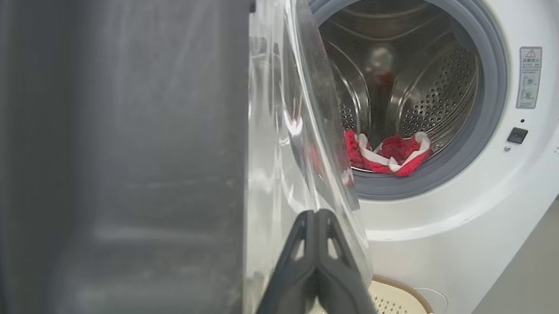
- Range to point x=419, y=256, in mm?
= 533
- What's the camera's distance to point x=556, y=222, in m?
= 1.043
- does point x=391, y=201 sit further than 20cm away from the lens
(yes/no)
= yes
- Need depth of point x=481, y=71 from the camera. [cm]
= 40.9
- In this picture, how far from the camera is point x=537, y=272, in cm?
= 80.4
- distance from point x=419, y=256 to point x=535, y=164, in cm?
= 24.6
